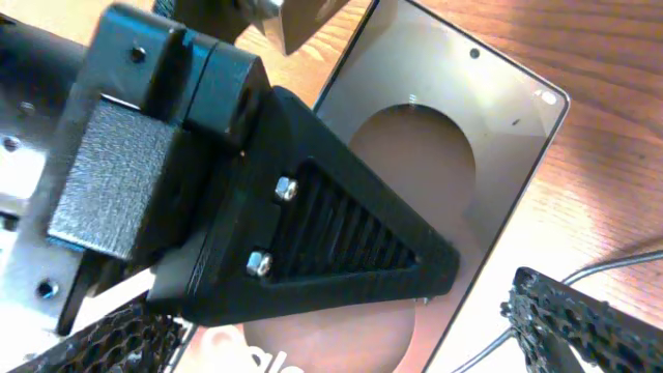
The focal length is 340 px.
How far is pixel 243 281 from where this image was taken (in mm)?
88

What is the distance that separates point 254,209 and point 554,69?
0.848ft

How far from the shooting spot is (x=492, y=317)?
242mm

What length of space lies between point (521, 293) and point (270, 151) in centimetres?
7.3

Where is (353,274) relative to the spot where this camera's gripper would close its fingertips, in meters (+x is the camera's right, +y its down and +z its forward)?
(0.008, -0.007, 0.009)

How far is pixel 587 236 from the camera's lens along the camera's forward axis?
21.3 centimetres

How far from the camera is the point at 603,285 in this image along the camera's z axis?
20.4 cm

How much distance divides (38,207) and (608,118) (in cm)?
28.7

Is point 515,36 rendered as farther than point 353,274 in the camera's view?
Yes

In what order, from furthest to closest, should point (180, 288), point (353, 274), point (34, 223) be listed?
1. point (353, 274)
2. point (180, 288)
3. point (34, 223)

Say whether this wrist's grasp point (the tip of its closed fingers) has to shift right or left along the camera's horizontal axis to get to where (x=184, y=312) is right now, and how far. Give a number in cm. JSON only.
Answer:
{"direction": "left", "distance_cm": 3.6}

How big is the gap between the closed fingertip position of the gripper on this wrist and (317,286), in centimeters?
0.7

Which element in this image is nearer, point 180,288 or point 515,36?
point 180,288

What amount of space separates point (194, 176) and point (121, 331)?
3.7 cm

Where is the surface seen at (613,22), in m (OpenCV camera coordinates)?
(0.192, -0.110, 0.225)

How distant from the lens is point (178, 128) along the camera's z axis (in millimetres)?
68

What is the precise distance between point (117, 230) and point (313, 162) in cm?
4.8

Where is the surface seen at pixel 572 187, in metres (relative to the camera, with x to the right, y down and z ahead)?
(0.164, 0.001, 0.224)

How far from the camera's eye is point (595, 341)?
61 mm

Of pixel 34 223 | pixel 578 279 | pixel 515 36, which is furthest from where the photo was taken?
pixel 515 36

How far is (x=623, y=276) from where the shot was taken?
0.199 metres

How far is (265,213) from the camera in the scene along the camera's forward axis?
8.8 centimetres

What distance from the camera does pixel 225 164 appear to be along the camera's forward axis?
0.085 meters

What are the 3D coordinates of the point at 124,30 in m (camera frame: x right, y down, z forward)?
(-0.039, -0.030, 0.064)

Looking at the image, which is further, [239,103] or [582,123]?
[582,123]

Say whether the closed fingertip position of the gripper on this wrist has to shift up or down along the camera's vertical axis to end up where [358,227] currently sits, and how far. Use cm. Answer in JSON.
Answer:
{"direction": "up", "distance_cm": 2.2}

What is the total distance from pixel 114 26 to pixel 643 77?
0.282m
